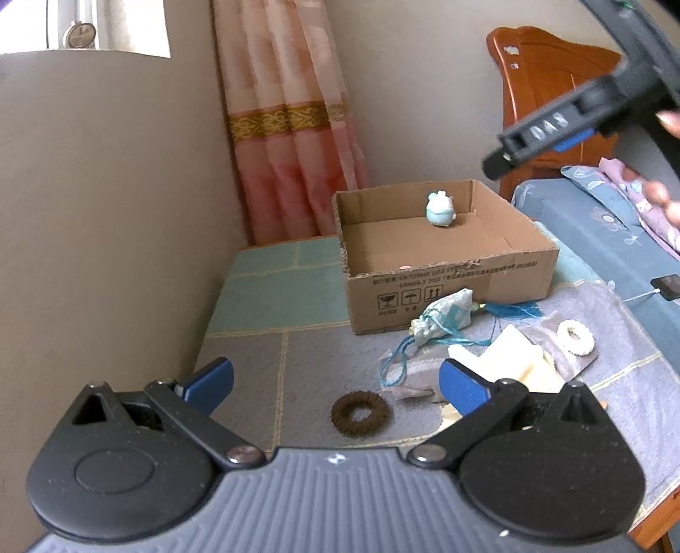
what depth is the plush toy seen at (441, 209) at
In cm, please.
approximately 46.3 cm
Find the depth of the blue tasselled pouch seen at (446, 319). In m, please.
approximately 0.306 m
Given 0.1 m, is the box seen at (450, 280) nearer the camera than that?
no
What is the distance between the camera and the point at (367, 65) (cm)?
approximately 90.6 cm
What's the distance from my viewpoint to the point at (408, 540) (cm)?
approximately 3.7 cm
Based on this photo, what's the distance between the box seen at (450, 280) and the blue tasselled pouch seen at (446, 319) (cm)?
approximately 4.0 cm
